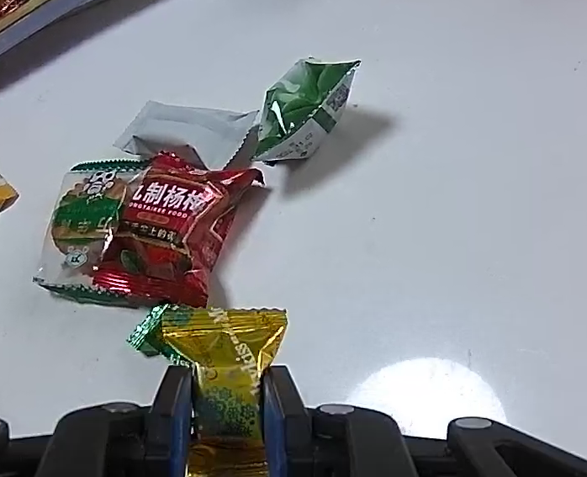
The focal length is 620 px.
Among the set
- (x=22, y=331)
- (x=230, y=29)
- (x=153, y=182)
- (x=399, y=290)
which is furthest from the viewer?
(x=230, y=29)

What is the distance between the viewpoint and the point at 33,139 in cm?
41.0

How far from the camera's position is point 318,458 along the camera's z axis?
0.317 feet

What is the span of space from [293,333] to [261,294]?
1.00 inches

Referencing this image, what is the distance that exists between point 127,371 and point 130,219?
0.238 feet

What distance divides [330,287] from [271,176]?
72 millimetres

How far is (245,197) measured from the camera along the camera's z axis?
310 millimetres

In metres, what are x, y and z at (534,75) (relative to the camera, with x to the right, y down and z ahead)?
(0.117, -0.077, 0.279)

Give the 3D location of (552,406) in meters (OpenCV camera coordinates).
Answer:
(0.096, 0.061, 0.210)

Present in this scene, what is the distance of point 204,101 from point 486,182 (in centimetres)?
17.4

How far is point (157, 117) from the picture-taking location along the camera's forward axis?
0.331 meters

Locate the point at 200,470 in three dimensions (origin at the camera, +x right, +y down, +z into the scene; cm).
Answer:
(-1.9, 4.9, 12.6)

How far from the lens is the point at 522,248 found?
0.243 meters

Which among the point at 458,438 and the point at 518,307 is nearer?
the point at 458,438

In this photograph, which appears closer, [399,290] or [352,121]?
[399,290]

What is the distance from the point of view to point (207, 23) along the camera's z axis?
39.4 centimetres

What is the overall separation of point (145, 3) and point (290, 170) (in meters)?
0.220

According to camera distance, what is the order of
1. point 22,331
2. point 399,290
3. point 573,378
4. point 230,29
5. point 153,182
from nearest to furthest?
point 573,378
point 399,290
point 153,182
point 22,331
point 230,29

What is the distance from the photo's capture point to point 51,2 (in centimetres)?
41.2

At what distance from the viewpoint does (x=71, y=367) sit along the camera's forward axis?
0.987 ft

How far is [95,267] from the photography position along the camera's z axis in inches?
11.95

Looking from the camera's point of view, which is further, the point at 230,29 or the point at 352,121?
the point at 230,29

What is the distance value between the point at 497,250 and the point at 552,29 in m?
0.127
